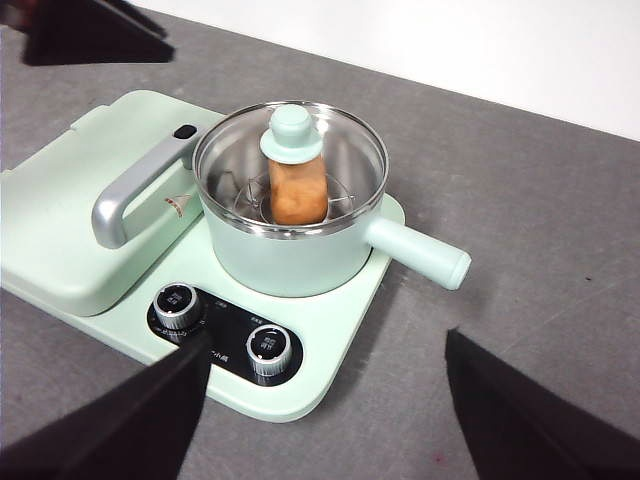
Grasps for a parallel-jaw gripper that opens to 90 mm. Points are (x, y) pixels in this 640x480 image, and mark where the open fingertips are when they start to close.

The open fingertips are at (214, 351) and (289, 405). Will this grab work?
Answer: No

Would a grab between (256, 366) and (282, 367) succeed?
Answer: No

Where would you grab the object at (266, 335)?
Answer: [[234, 358], [306, 348]]

